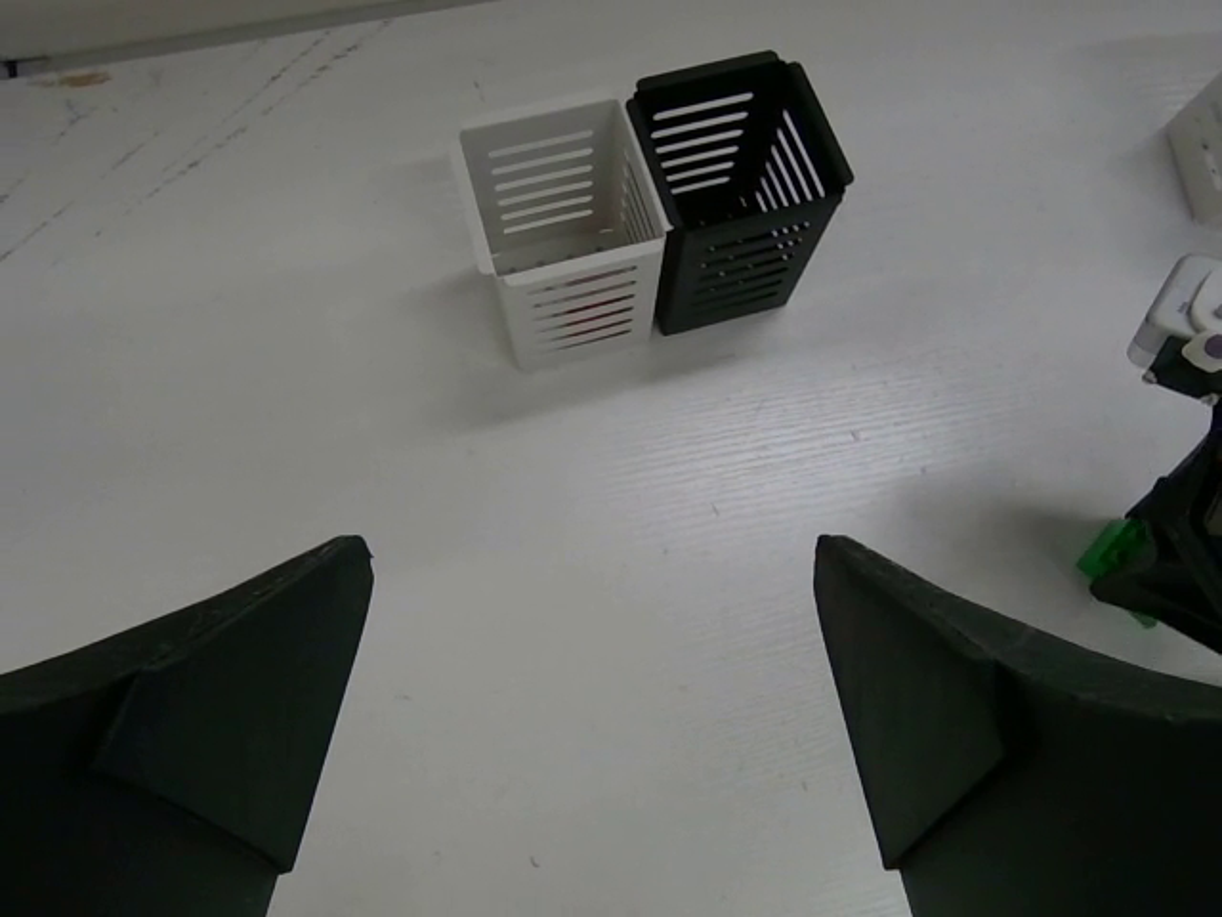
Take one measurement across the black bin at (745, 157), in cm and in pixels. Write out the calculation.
Physical size ~ 12.7 cm
Opposite edges: (729, 60), (763, 310)
Size in the image = sqrt((763 - 729)**2 + (310 - 60)**2) = 252 px
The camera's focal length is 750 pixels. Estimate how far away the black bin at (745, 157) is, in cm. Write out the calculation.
Distance = focal length * physical size / size in the image = 750 * 12.7 / 252 = 37.8 cm
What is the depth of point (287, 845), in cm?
11.4
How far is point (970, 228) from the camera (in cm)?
44.5
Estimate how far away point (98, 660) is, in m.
0.09
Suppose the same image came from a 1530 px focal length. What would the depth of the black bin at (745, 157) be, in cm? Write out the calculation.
Distance = focal length * physical size / size in the image = 1530 * 12.7 / 252 = 77.1 cm
